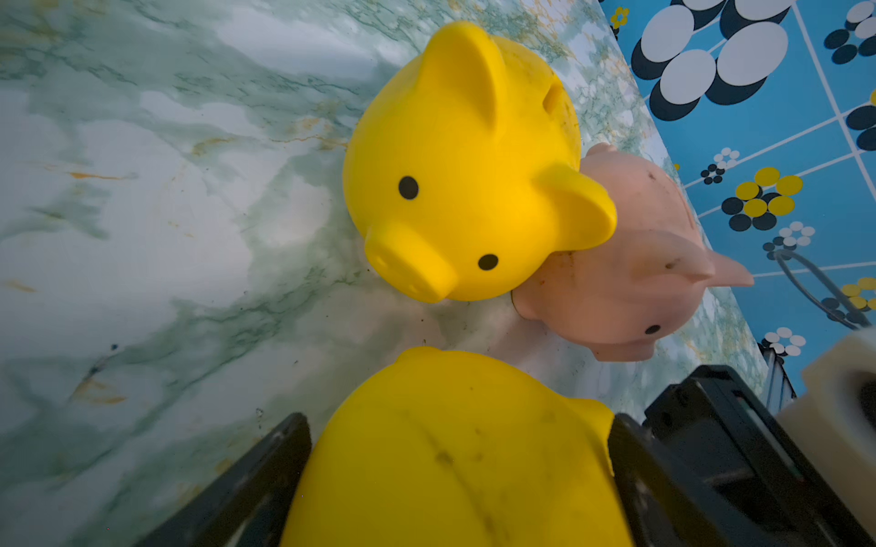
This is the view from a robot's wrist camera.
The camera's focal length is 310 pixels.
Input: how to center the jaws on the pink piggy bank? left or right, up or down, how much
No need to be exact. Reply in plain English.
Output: Just 0.08 meters to the right and 0.00 meters up.
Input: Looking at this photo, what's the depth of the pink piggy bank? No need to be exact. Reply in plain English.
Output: I'd say 0.16 meters.
